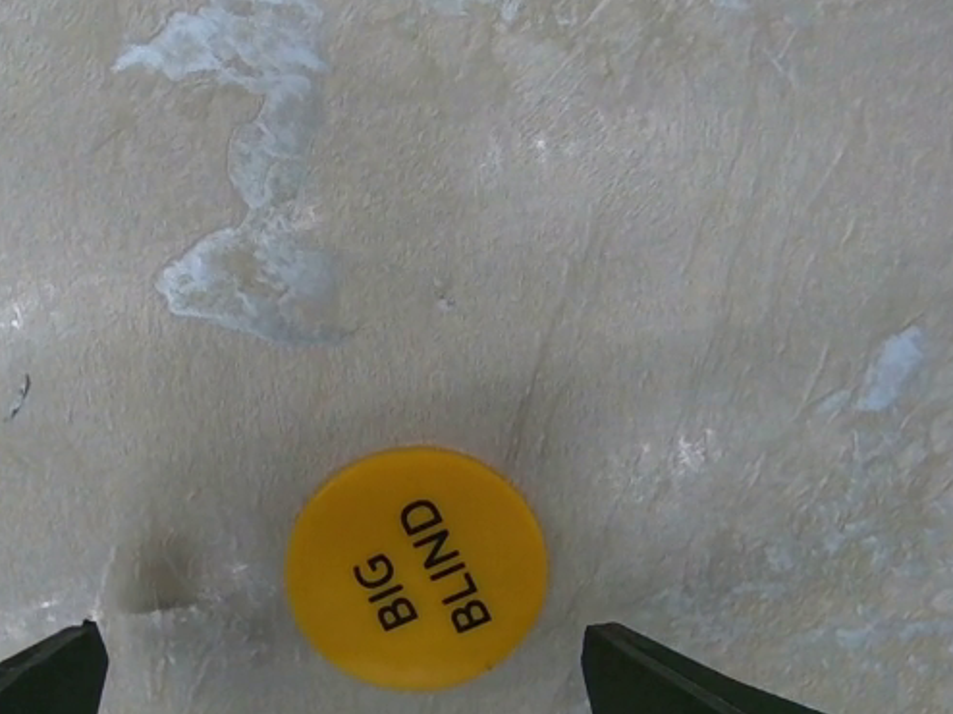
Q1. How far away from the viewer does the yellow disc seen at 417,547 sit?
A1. 155 millimetres

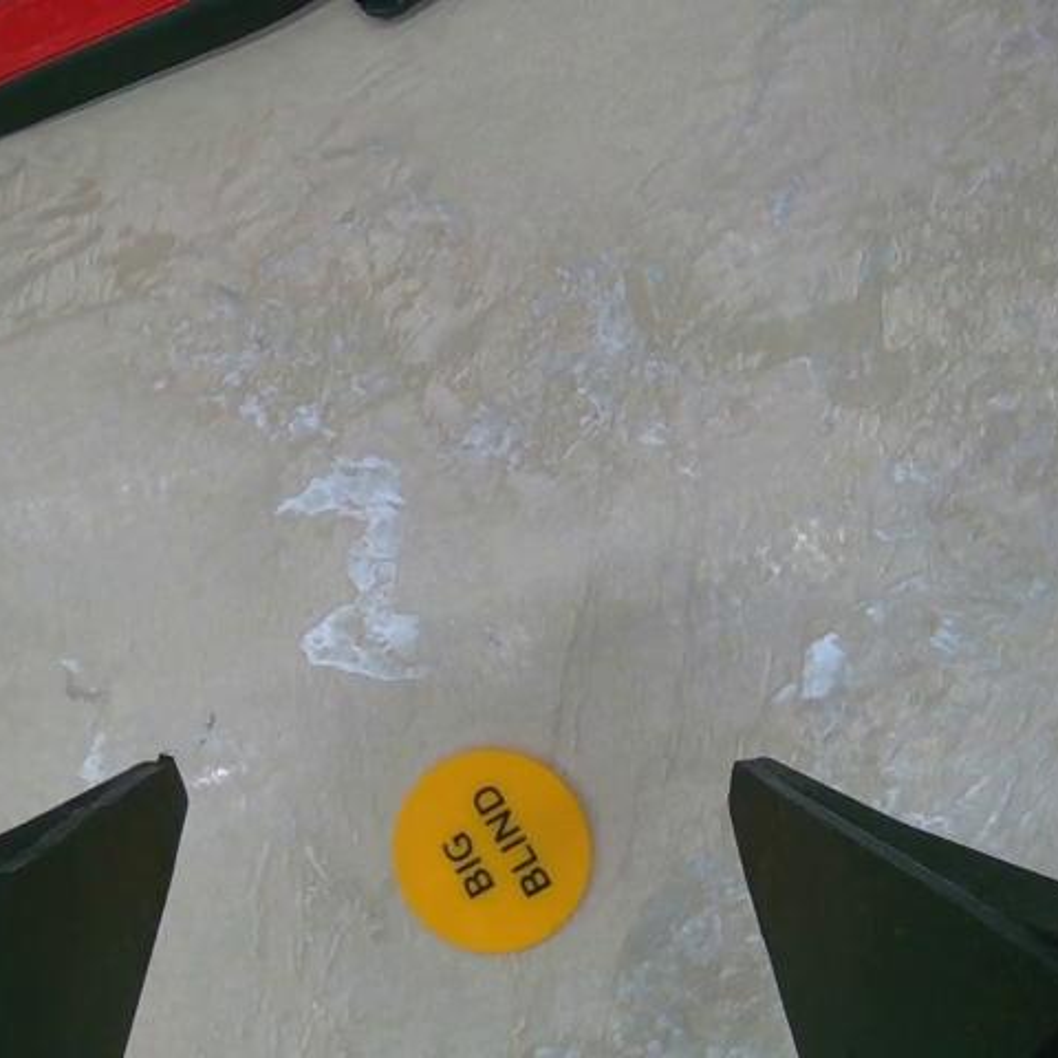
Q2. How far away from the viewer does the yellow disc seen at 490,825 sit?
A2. 235 millimetres

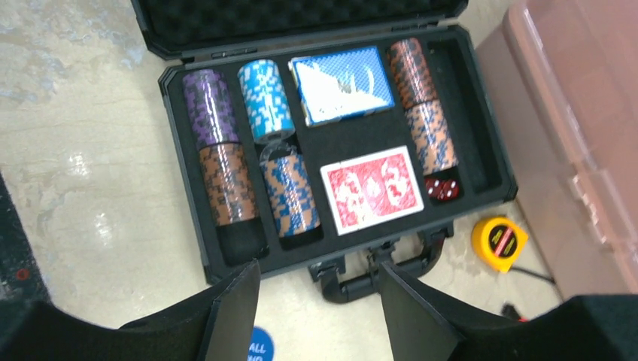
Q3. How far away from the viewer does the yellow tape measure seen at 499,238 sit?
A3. 379 millimetres

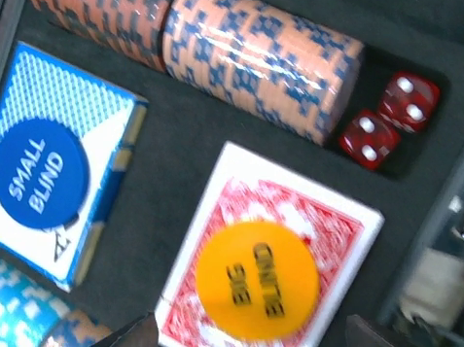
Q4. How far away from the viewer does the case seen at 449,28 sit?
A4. 161 millimetres

